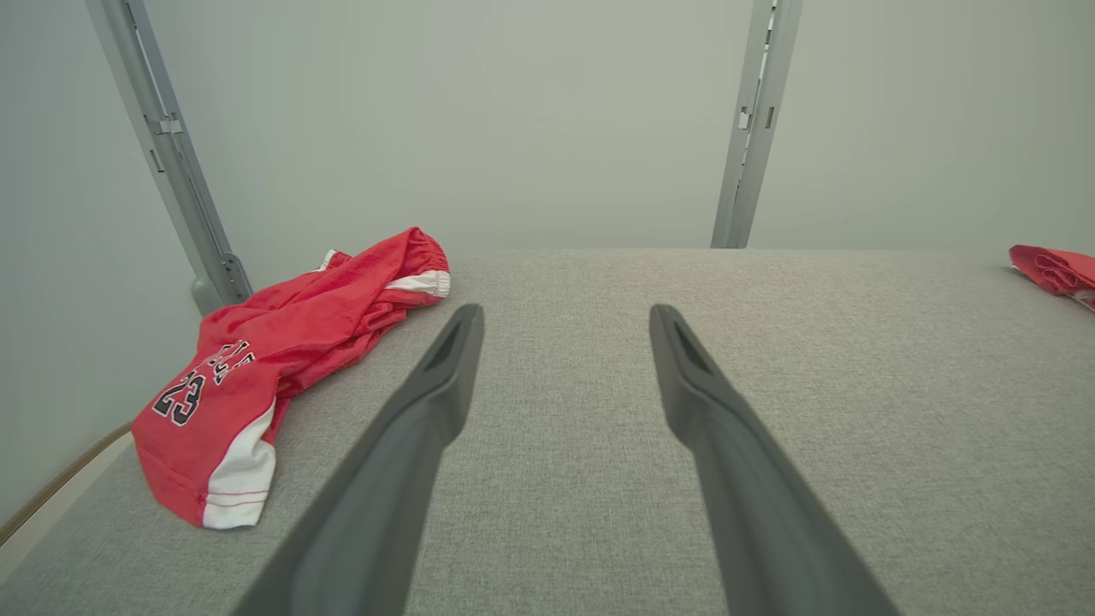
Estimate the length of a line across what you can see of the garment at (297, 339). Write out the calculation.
Physical size: about 23.0 cm
Opposite edges: (161, 503), (378, 243)
Size in the image = sqrt((378 - 161)^2 + (503 - 243)^2) = 339 px
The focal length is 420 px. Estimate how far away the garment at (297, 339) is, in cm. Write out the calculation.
Distance from the camera = focal length * physical size / size in the image = 420 * 23.0 / 339 = 28.5 cm
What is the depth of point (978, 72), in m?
0.660
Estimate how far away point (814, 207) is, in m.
0.779
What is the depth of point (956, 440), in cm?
24.1
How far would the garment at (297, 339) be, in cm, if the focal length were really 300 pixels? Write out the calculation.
Distance from the camera = focal length * physical size / size in the image = 300 * 23.0 / 339 = 20.4 cm
